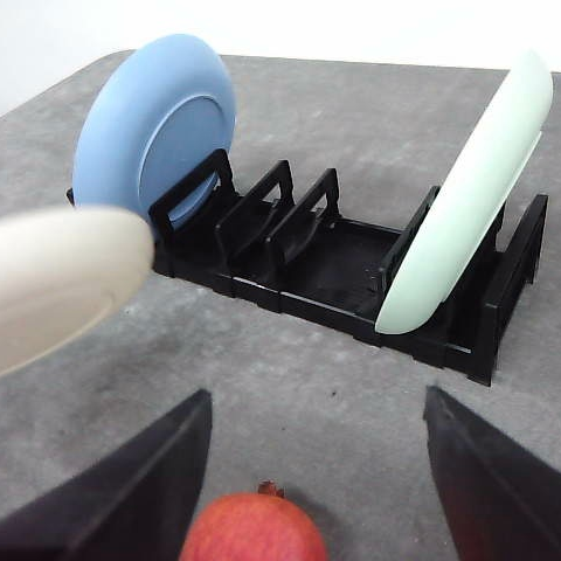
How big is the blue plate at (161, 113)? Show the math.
Physical size ≈ 16.6 cm
Edges: (75, 197), (223, 62)
Size in pixels = √((223 − 75)² + (197 − 62)²) = 200 px
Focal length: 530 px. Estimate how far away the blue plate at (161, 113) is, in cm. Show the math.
Depth = focal length × physical size / size in pixels = 530 × 16.6 / 200 = 44.0 cm
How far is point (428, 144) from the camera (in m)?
0.592
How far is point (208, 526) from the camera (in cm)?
25.2
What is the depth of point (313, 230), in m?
0.470
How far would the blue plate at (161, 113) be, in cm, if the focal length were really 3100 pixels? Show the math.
Depth = focal length × physical size / size in pixels = 3100 × 16.6 / 200 = 257.3 cm
